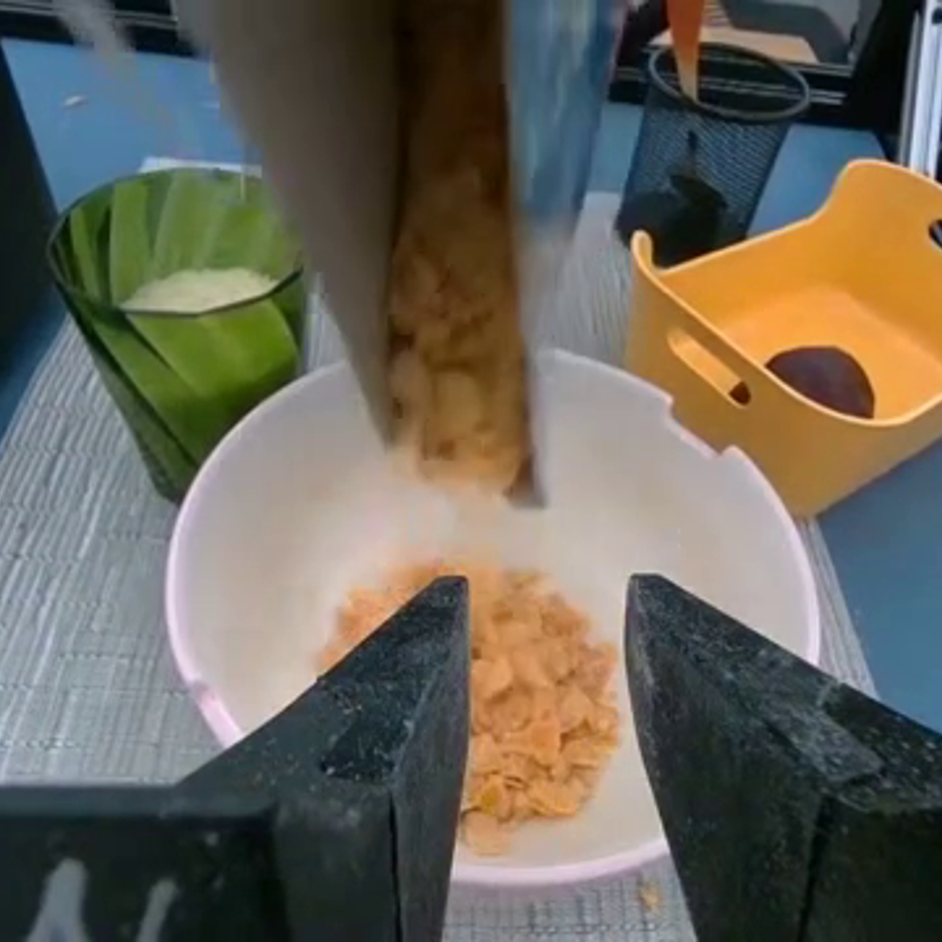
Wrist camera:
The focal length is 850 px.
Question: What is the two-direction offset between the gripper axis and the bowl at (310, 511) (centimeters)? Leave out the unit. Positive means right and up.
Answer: [-6.9, -5.6]

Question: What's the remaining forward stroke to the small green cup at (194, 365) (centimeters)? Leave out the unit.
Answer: 17.7

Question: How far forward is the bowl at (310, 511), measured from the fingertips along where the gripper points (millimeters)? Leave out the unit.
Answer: 176

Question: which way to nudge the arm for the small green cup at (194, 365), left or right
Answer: left

